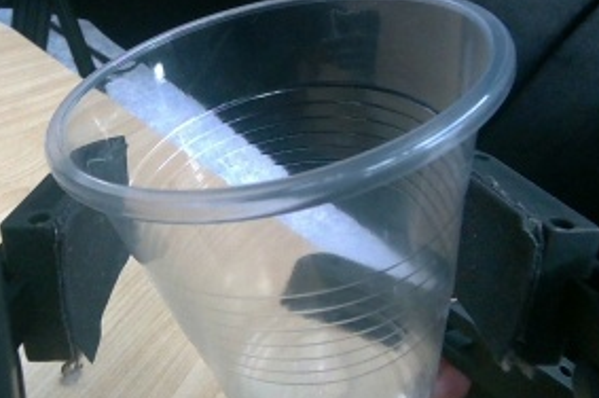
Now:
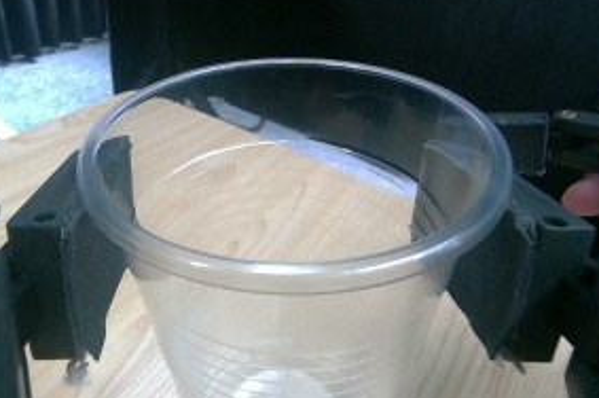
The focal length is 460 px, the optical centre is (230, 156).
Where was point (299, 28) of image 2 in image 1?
out of view
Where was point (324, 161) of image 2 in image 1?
hidden
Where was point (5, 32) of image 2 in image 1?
out of view
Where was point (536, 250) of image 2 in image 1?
on the gripper
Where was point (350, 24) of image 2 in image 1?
out of view
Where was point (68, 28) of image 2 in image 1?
out of view
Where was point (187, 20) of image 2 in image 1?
out of view
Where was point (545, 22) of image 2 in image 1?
hidden
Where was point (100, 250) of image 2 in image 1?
on the gripper
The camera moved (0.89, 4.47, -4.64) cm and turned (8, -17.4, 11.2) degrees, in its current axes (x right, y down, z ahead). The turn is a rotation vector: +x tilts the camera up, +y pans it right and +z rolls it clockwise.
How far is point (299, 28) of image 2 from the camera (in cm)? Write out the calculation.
Same point in image 1: out of view, so can't triangulate
Depth ≈ 128.8 cm
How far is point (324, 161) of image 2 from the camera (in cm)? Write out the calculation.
Same point in image 1: hidden, so can't triangulate
Depth ≈ 13.6 cm
